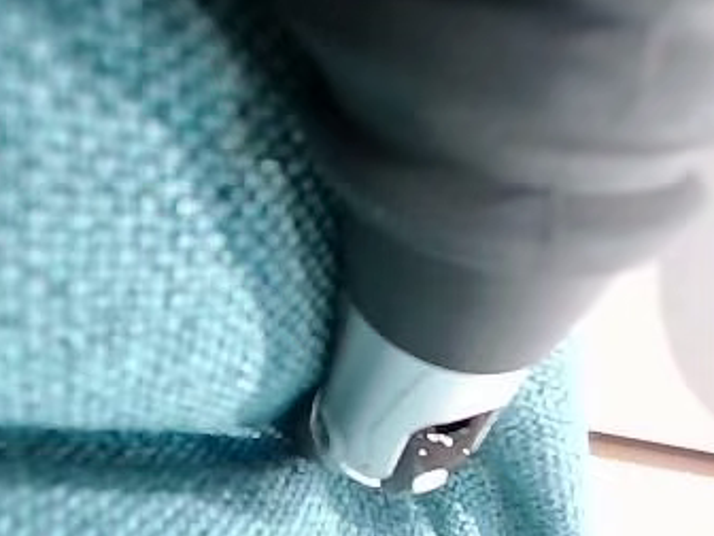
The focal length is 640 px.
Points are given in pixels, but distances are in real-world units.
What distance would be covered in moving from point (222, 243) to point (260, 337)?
0.040 ft

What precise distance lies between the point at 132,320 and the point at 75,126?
0.85 inches

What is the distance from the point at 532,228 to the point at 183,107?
0.039 metres

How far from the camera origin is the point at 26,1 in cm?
5.9

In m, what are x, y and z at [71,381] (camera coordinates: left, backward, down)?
(0.033, -0.072, 0.013)

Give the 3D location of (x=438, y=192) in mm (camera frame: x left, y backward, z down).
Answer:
(-8, -67, -8)

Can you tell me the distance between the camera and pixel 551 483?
101 mm

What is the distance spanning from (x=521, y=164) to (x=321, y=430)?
41 millimetres

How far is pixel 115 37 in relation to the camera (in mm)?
64

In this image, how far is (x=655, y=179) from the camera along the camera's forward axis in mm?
68

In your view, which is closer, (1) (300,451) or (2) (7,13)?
(2) (7,13)

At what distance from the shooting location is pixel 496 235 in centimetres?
6.7

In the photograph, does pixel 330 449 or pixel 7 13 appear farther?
pixel 330 449

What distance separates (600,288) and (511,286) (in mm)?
11

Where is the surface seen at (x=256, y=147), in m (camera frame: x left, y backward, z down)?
(0.012, -0.073, -0.014)

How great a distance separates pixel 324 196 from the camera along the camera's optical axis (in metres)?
0.077

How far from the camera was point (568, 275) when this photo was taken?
0.233 feet

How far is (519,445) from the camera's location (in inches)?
4.00

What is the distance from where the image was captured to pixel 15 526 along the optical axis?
71 mm
